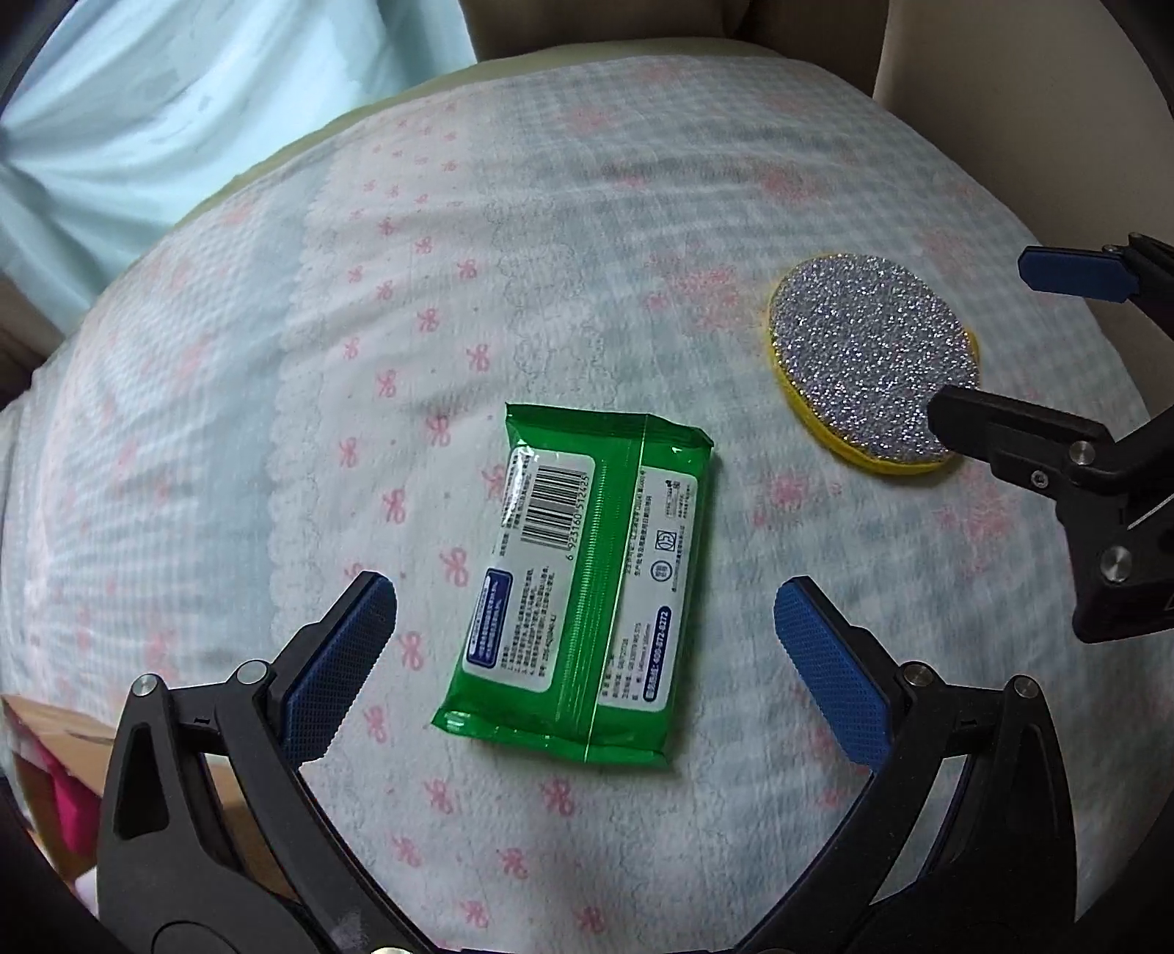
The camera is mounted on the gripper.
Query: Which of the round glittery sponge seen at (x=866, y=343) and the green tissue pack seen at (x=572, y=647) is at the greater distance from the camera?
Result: the round glittery sponge
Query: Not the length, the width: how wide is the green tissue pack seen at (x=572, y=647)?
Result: 6cm
